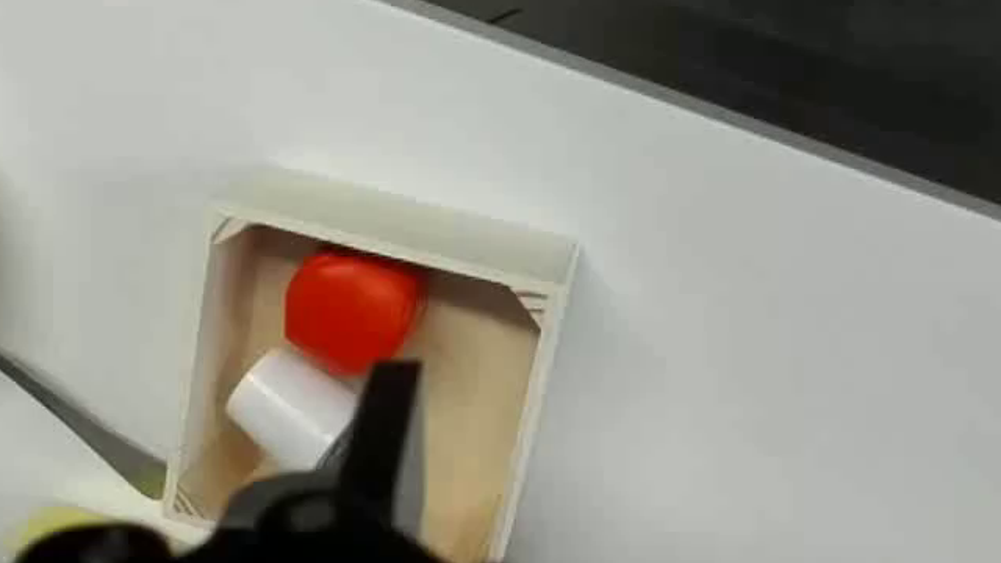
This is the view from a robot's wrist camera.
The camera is 441 millimeters above the table.
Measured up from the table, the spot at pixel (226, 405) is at 33 millimeters.
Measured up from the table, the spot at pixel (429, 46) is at 0 millimeters.
